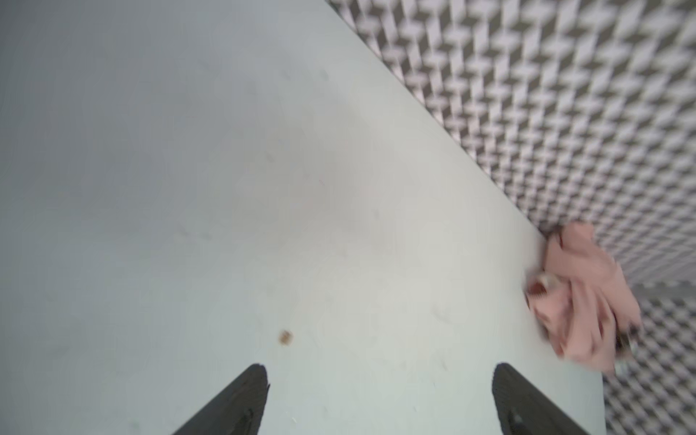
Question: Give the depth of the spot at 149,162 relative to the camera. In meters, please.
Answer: 0.197 m

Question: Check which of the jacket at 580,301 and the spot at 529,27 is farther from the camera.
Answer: the jacket at 580,301

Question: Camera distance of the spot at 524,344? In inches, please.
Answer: 20.0 in

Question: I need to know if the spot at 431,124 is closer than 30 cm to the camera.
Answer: nope

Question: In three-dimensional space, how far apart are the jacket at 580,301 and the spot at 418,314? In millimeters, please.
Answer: 359 mm

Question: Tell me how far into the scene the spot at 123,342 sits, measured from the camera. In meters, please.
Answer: 0.170 m

